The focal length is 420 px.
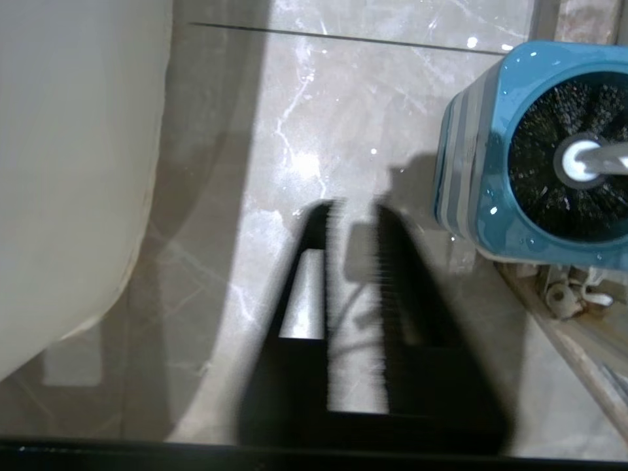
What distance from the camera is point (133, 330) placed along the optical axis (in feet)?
1.42

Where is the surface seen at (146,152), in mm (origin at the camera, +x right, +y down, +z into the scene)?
(-155, -77, 388)

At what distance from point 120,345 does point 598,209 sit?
0.43 m

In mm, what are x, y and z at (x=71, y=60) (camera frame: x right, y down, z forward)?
(-162, -117, 278)

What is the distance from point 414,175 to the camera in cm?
38.1

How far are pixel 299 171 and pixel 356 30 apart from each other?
0.435 feet

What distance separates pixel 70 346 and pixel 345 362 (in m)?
0.29

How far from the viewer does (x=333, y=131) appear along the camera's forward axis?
38.3cm

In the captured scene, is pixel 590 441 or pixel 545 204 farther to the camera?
pixel 590 441

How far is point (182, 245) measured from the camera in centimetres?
41.2

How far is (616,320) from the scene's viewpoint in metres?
0.25

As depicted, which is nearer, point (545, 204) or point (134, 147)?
point (545, 204)

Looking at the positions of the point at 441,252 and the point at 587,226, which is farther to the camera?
the point at 441,252

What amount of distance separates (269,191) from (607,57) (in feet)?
0.90

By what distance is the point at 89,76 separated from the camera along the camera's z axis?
29.7 centimetres

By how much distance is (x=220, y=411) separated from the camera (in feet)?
1.47

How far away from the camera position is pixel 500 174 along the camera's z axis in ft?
0.66
